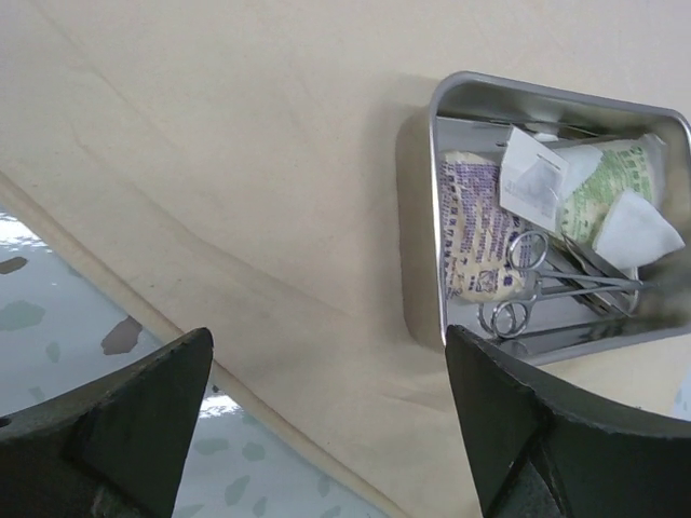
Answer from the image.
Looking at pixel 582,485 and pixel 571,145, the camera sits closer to pixel 582,485.
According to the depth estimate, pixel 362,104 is 0.238 m from the camera.
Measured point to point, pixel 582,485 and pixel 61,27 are 0.241 m apart.
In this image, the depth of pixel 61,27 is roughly 0.180 m.
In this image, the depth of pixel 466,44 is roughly 0.272 m.
